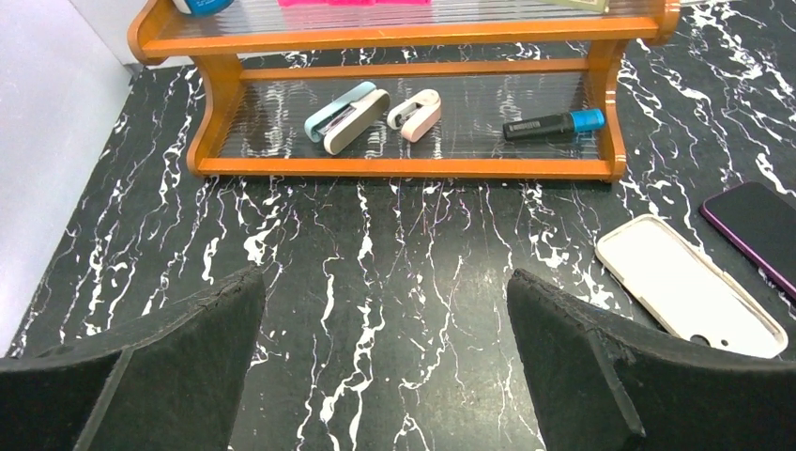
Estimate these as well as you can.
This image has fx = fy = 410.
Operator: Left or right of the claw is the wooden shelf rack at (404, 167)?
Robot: The wooden shelf rack at (404, 167)? right.
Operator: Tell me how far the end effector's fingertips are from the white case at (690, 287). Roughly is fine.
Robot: Roughly 35 centimeters.
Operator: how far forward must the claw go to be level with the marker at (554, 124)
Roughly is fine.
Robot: 29 centimeters from the fingertips.
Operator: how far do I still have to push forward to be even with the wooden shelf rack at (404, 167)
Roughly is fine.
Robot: 26 centimeters forward.
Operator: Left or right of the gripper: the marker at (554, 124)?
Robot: right
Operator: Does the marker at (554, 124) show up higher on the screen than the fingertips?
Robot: Yes.
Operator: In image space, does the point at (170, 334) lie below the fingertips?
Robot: Yes.
